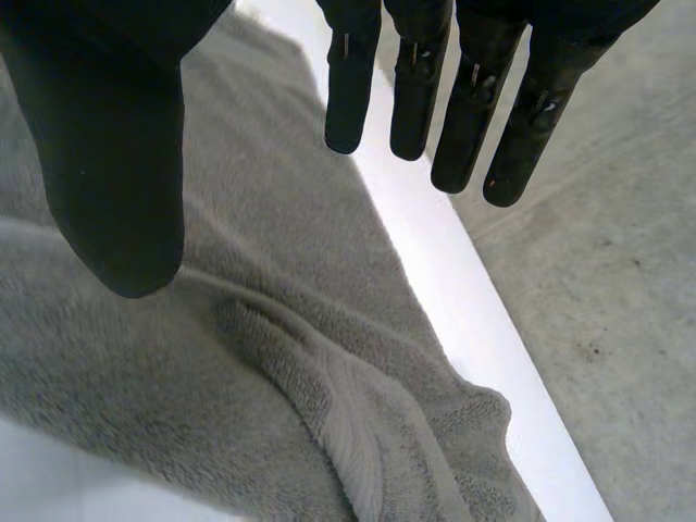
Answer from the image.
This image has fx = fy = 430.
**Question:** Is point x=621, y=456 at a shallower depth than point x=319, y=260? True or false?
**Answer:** false

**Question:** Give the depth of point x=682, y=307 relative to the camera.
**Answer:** 18.8 inches

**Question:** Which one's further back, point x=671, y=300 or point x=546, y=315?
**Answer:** point x=546, y=315

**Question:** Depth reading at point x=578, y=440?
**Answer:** 21.0 inches

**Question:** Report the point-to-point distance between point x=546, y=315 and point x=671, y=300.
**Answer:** 5.4 inches

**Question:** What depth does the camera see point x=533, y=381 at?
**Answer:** 21.4 inches

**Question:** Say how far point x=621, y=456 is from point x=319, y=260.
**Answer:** 17.7 inches

